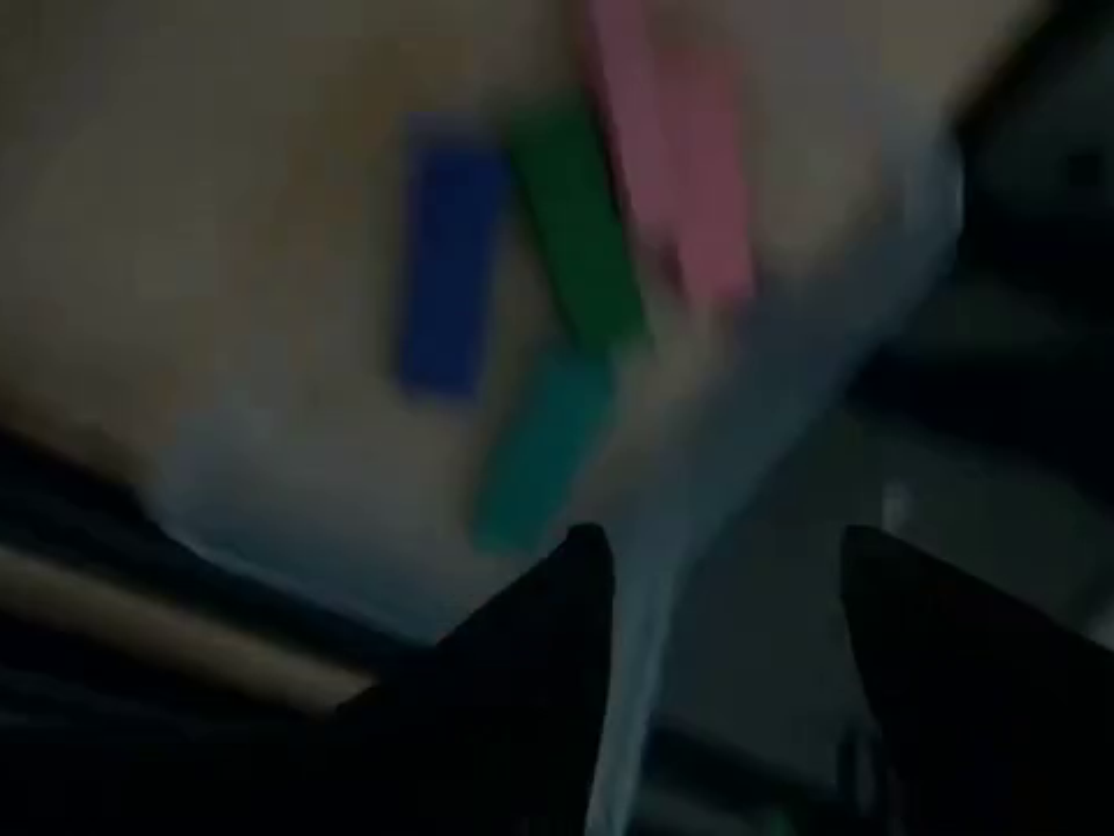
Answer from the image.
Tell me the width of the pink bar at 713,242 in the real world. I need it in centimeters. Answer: 2.0 cm.
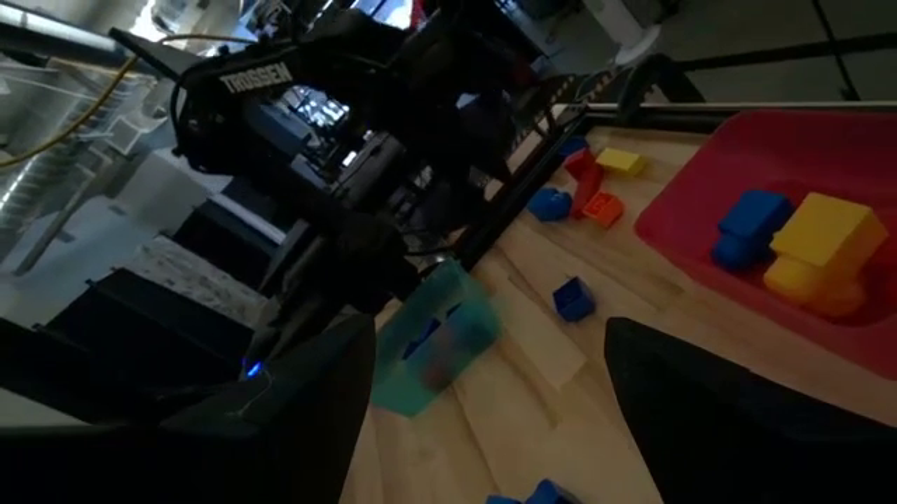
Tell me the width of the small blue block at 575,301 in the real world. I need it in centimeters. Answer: 3.6 cm.
